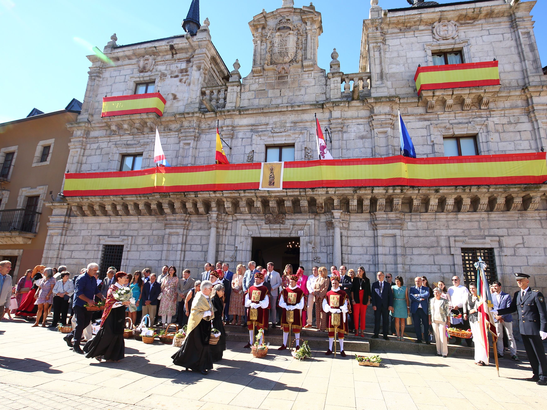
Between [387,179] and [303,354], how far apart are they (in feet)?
24.3

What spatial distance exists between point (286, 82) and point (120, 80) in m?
10.1

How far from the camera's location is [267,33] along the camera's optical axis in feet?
53.8

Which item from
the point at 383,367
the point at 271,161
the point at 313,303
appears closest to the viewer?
the point at 383,367

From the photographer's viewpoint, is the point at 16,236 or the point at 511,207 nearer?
the point at 511,207

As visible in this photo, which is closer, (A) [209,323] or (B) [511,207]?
(A) [209,323]

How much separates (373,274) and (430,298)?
3510 millimetres

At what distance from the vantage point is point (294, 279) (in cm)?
794

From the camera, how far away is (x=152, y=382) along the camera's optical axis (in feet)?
17.3

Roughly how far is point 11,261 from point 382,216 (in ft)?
67.5

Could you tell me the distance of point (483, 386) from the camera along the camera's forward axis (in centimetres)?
554

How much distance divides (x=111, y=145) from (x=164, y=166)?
5273mm

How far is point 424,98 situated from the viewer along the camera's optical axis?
527 inches

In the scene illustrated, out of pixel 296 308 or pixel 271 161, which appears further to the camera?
pixel 271 161

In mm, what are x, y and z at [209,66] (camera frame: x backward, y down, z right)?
(-17717, -8015, -3657)

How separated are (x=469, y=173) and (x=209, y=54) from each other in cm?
1452

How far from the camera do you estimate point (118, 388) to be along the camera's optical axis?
495cm

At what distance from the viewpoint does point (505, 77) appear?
44.4ft

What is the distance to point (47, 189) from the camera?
17619 mm

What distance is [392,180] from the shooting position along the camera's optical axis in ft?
38.1

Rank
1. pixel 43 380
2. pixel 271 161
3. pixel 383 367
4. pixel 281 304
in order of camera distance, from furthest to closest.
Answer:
pixel 271 161 > pixel 281 304 > pixel 383 367 > pixel 43 380

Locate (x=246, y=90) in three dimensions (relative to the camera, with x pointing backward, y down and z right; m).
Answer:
(-15.87, -5.93, -1.40)

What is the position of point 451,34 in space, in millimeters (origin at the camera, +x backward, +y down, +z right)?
(-14674, -8281, 8631)
